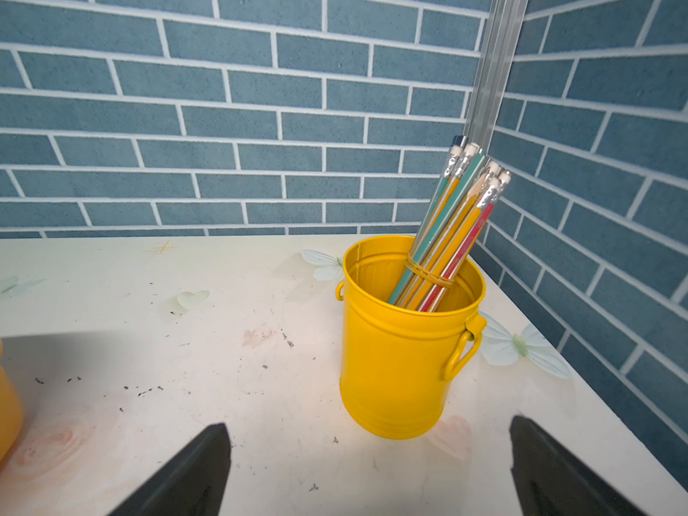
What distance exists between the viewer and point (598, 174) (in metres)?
0.298

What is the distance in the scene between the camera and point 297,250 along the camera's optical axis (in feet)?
1.505

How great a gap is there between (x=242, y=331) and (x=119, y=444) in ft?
0.400

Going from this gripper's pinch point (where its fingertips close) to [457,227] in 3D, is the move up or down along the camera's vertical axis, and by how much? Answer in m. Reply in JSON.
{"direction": "up", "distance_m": 0.072}

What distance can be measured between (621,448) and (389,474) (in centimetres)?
19.2

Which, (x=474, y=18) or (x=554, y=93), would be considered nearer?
(x=554, y=93)

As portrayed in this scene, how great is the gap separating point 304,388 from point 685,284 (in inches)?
12.92

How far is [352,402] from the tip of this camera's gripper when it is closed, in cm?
13.9

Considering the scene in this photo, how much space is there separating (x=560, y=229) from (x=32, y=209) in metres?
0.733

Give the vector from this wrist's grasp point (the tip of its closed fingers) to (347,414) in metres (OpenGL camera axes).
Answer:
(-0.003, -0.066, -0.140)

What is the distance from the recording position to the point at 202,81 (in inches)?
15.67

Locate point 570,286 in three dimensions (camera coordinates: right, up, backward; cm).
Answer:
(26.9, -3.2, -32.8)

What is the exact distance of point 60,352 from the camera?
277 millimetres

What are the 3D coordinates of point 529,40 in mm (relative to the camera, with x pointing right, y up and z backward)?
(249, 272, -383)

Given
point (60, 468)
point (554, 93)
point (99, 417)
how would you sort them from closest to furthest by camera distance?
1. point (60, 468)
2. point (99, 417)
3. point (554, 93)

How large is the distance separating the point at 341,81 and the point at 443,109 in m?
0.159

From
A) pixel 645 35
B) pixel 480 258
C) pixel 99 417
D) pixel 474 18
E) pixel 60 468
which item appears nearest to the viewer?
pixel 60 468

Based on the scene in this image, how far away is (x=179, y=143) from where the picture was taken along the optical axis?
0.431 m

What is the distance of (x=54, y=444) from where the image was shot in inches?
8.27

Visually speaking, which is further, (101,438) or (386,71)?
(386,71)

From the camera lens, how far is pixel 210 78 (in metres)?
0.397

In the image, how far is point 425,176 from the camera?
19.04 inches

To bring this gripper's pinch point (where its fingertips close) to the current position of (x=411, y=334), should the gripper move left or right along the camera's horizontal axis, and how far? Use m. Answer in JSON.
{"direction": "right", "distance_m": 0.035}

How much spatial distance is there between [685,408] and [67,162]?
0.738m

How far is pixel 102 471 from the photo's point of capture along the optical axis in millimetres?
197

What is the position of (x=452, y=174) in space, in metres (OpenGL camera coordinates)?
(0.071, 0.050, -0.187)
